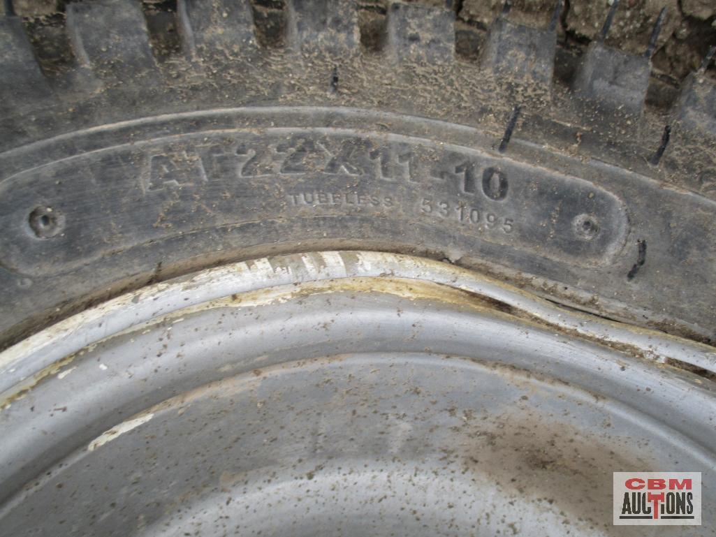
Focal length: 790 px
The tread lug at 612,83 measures 2.5 cm across.
